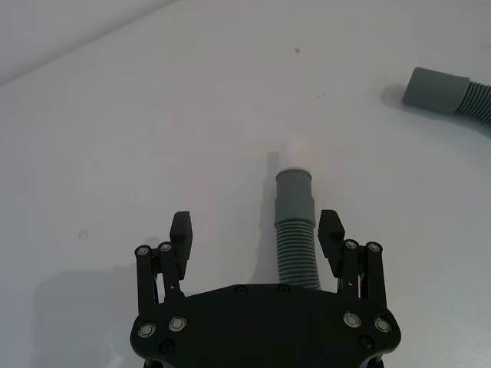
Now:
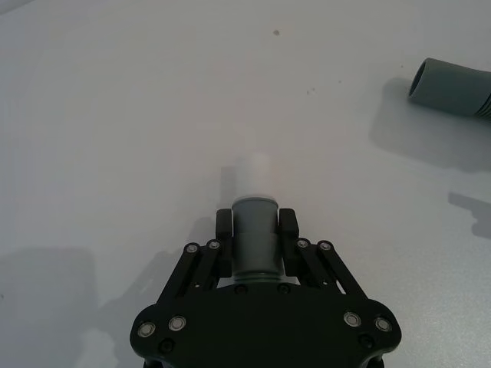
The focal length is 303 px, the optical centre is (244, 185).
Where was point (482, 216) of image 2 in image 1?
[457, 193]
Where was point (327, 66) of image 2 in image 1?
[335, 75]
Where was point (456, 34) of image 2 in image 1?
[454, 48]
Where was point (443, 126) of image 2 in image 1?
[432, 122]
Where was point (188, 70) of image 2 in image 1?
[225, 80]
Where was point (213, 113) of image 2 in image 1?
[243, 110]
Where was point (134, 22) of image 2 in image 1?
[187, 45]
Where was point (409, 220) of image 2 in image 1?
[393, 193]
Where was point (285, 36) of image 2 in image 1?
[303, 53]
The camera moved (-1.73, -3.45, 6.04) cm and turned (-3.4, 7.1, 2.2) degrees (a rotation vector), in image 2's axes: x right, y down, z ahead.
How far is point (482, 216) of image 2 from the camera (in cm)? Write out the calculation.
Match in image 1: (457, 193)
Lens distortion: small
With the camera's turn undone = (457, 193) rotated by (3.4, -7.1, -2.2) degrees = (405, 168)
Disparity in x = 405 - 482 = -77 px
Pixels from centre = 405 - 244 = 161 px
Depth = (focal length × move right - pixels from centre × move ahead) / disparity = (303 × (-1.73) - 161 × 6.04) / (-77) = (-524.19 - 972.44) / (-77) = -1496.63 / (-77) = 19.4 cm
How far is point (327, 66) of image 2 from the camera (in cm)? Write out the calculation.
Match in image 1: (335, 75)
Lens distortion: small
With the camera's turn undone = (335, 75) rotated by (3.4, -7.1, -2.2) degrees = (292, 55)
Disparity in x = 292 - 327 = -35 px
Pixels from centre = 292 - 244 = 48 px
Depth = (focal length × move right - pixels from centre × move ahead) / disparity = (303 × (-1.73) - 48 × 6.04) / (-35) = (-524.19 - 289.92) / (-35) = -814.11 / (-35) = 23.3 cm
